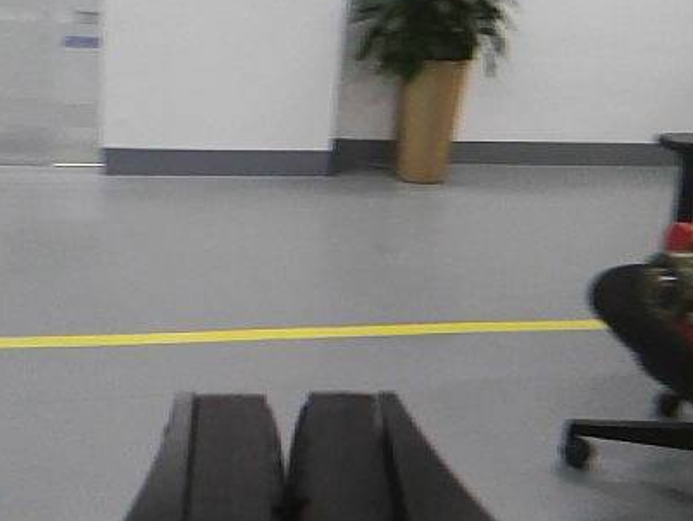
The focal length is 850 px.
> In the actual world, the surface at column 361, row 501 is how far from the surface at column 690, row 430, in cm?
About 177.2 centimeters, straight-line.
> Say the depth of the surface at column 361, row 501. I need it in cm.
About 10.2 centimeters from the camera.
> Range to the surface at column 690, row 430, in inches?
Roughly 67.7 inches from the viewpoint.
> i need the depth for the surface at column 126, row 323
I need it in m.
It's roughly 2.153 meters from the lens.
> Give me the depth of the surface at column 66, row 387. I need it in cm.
Estimated at 184.4 centimeters.
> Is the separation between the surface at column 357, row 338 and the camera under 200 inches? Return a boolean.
True
